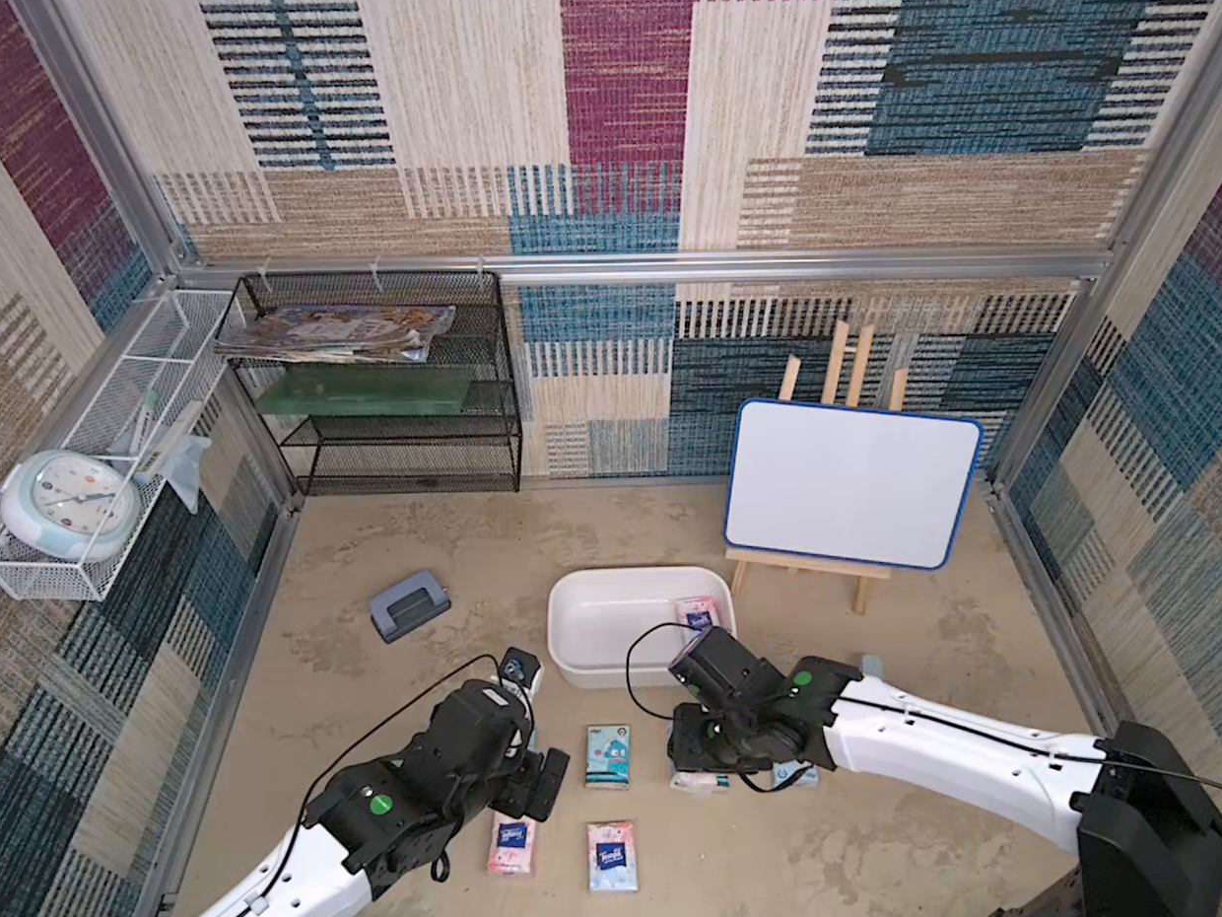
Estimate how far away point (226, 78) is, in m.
0.788
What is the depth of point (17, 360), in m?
0.712
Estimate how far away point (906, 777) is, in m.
0.547
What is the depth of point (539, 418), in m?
1.172
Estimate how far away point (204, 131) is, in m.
0.831
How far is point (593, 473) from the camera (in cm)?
125.3
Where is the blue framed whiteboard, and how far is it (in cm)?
(801, 477), 95.4 cm
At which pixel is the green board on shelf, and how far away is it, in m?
(291, 388), 1.031 m
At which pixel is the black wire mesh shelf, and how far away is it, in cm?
(372, 382), 109.3 cm
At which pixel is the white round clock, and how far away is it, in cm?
(77, 505), 68.4 cm
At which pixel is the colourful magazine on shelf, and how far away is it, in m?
(366, 332), 0.872 m
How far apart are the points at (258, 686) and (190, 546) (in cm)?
20.8
